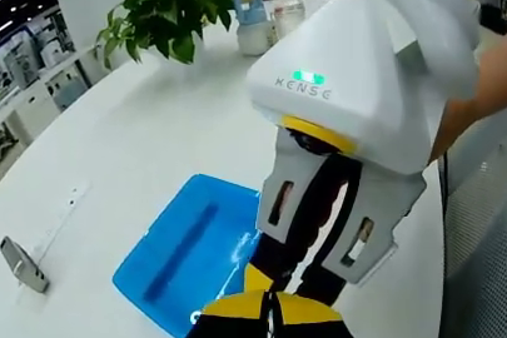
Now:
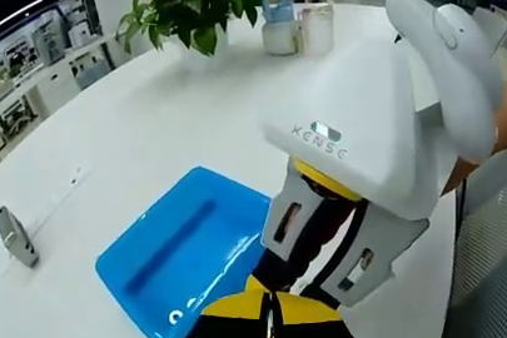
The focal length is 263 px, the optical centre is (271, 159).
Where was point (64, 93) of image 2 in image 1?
[43, 115]
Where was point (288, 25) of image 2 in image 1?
[262, 26]
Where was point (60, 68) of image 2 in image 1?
[36, 89]
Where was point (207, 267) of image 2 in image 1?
[218, 266]
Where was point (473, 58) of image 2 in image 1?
moved
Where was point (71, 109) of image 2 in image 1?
[57, 129]
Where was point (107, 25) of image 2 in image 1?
[78, 41]
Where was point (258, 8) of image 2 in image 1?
[231, 11]
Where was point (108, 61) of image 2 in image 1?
[83, 78]
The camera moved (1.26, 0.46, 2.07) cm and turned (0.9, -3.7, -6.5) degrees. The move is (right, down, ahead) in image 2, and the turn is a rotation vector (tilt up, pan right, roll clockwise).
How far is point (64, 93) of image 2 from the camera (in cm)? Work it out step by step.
Match in image 1: (43, 115)
Lens distortion: too large to triangulate
Depth ≈ 180.8 cm
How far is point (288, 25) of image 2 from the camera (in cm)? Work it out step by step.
Match in image 1: (262, 26)
Lens distortion: too large to triangulate
Depth ≈ 61.7 cm
